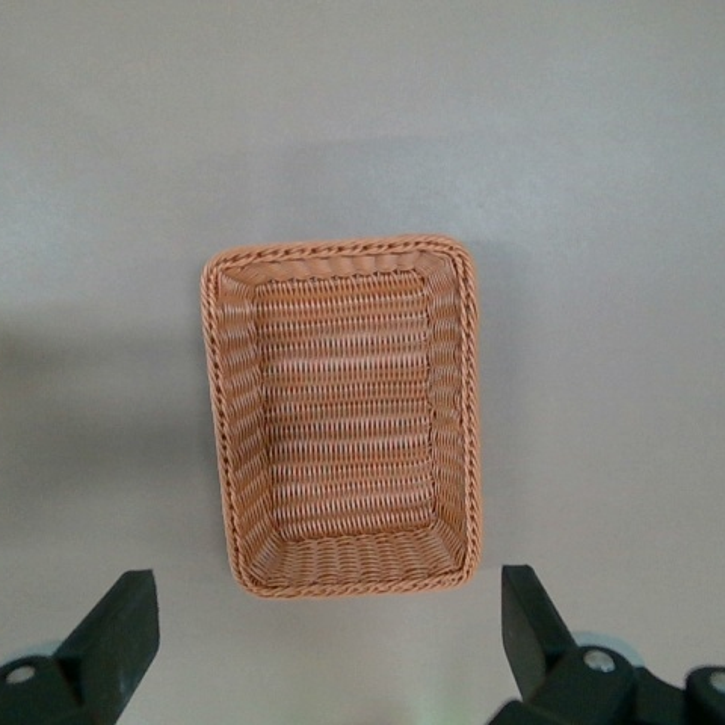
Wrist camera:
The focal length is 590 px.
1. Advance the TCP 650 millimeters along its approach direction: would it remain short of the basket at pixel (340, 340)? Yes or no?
no
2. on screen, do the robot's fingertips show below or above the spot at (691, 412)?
below
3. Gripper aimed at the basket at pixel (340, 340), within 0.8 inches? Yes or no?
no
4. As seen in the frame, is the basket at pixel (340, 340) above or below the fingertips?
above
